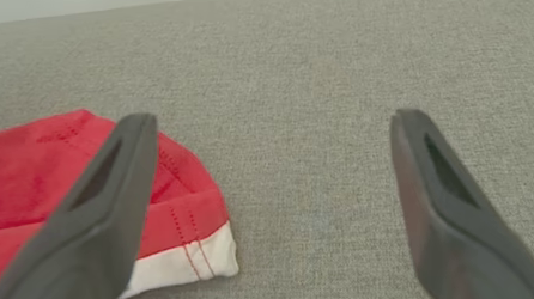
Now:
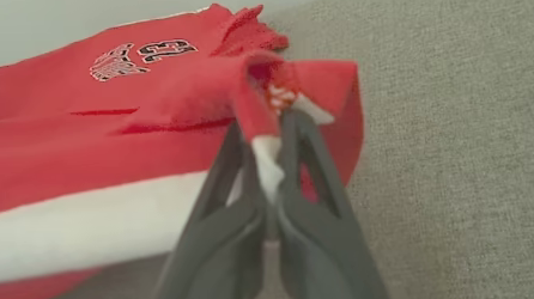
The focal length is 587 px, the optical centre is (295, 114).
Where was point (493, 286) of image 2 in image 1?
[497, 73]
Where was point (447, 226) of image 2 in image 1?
[467, 53]
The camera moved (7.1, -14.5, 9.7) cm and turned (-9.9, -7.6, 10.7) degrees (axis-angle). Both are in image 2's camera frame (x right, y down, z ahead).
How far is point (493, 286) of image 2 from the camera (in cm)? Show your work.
Same point in image 1: (497, 73)
Lens distortion: small
Without the rotation = (497, 73) rotated by (9.9, 7.6, -10.7) degrees = (575, -85)
Parallax in y = -85 - 286 = -371 px
Pixels from centre = -85 - 114 = -199 px
Depth = (focal length × move down - pixels from centre × move ahead) / parallax = (587 × (-14.5) - (-199) × 9.7) / (-371) = (-8511.5 - (-1930.3)) / (-371) = -6581.2 / (-371) = 17.7 cm
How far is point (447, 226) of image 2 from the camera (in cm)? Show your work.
Same point in image 1: (467, 53)
Lens distortion: small
Without the rotation = (467, 53) rotated by (9.9, 7.6, -10.7) degrees = (538, -100)
Parallax in y = -100 - 226 = -326 px
Pixels from centre = -100 - 114 = -214 px
Depth = (focal length × move down - pixels from centre × move ahead) / parallax = (587 × (-14.5) - (-214) × 9.7) / (-326) = (-8511.5 - (-2075.8)) / (-326) = -6435.7 / (-326) = 19.7 cm
